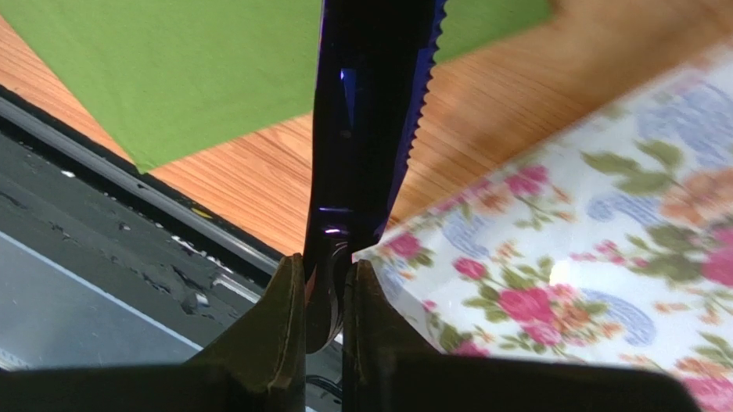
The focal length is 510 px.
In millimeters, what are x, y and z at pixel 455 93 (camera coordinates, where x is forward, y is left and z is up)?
(169, -29, 37)

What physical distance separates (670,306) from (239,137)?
184 millimetres

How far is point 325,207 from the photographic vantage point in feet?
0.38

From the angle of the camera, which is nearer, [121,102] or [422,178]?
[422,178]

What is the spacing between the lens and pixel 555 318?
0.23 meters

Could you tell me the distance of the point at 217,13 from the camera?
0.566 feet

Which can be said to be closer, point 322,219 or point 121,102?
point 322,219

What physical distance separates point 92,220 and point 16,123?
70mm

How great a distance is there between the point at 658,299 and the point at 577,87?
0.318 ft

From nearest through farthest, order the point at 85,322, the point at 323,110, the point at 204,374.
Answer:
the point at 204,374 → the point at 323,110 → the point at 85,322

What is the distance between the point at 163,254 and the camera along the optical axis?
0.991ft

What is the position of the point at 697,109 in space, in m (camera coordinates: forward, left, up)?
(0.147, -0.091, 0.027)

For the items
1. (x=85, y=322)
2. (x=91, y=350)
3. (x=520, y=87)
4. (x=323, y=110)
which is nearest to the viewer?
(x=323, y=110)

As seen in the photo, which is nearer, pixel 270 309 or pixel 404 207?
pixel 270 309

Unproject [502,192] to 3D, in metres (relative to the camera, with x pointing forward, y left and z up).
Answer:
(0.189, -0.049, 0.005)

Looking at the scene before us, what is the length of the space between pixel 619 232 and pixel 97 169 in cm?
25.4

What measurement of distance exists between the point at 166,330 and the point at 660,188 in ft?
1.10

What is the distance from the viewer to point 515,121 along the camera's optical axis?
0.559ft

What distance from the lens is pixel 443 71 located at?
0.17 meters

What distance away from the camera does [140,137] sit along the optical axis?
0.23m

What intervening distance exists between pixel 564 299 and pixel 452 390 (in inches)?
7.94

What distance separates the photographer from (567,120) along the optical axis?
0.17 meters

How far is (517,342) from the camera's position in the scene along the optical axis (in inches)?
9.84
